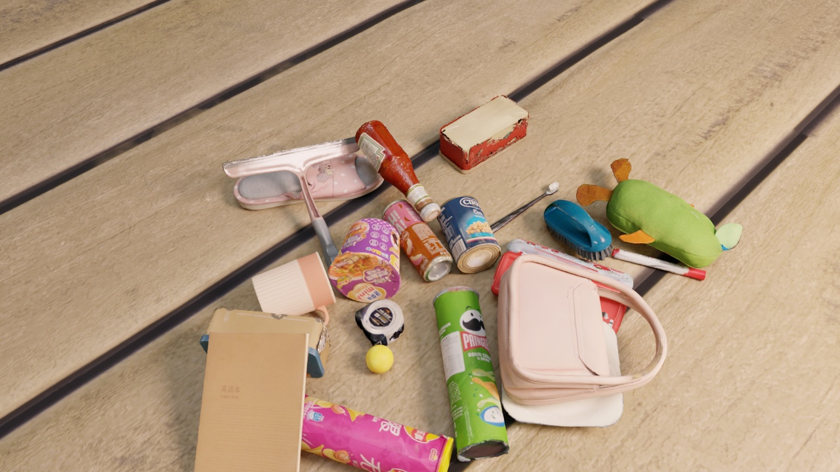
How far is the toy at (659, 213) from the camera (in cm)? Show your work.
Edges: (581, 185), (713, 261)
Actual span parallel to the image plane ~ 25.1 cm
Span in pixels = sqrt((713 - 581)**2 + (261 - 185)**2) = 152 px
Focal length ~ 600 px
Depth = focal length * actual span / span in pixels = 600 * 25.1 / 152 = 99.1 cm
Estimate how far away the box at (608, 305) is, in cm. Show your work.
Edges: (496, 267), (627, 307)
Actual span parallel to the image plane ~ 21.4 cm
Span in pixels = sqrt((627 - 496)**2 + (307 - 267)**2) = 137 px
Depth = focal length * actual span / span in pixels = 600 * 21.4 / 137 = 93.7 cm
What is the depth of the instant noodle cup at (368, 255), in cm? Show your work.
Edges: (365, 218), (365, 303)
Actual span parallel to the image plane ~ 13.3 cm
Span in pixels = 303 - 218 = 85 px
Depth = focal length * actual span / span in pixels = 600 * 13.3 / 85 = 93.9 cm
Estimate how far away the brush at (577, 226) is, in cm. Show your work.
Edges: (548, 205), (609, 256)
Actual span parallel to the image plane ~ 12.8 cm
Span in pixels = sqrt((609 - 548)**2 + (256 - 205)**2) = 80 px
Depth = focal length * actual span / span in pixels = 600 * 12.8 / 80 = 96.0 cm
